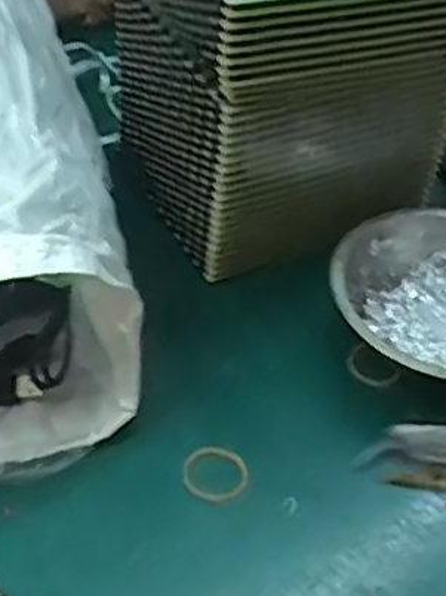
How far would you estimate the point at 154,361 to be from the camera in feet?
1.478

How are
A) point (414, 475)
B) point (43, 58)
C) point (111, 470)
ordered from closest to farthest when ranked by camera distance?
point (414, 475) < point (111, 470) < point (43, 58)

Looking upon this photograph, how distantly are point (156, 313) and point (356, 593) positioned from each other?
0.648ft

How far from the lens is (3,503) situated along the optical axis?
38.0cm

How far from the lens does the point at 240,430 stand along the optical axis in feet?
1.369

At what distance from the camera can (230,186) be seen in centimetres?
46.1

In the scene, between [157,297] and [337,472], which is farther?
[157,297]

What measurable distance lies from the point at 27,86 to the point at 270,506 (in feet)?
0.784

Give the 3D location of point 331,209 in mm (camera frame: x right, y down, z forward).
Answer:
(66, -54, 515)

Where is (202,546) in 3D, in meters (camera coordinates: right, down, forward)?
(-0.009, 0.112, 0.369)

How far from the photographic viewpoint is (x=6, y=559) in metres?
0.360

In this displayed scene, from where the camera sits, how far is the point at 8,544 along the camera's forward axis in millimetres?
366

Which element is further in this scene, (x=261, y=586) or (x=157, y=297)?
(x=157, y=297)

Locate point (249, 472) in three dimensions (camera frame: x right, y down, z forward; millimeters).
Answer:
(13, 84, 399)

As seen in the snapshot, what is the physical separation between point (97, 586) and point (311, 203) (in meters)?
0.260

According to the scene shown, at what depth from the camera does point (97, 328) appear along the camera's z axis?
0.385 m

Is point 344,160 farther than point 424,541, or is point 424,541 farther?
point 344,160

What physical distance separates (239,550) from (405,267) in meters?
0.204

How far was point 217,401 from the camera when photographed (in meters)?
0.434

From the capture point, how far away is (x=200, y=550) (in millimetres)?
368

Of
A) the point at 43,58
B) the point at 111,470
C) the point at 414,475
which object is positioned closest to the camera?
the point at 414,475

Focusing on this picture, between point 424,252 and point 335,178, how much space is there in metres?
0.070

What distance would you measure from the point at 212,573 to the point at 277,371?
0.414 feet
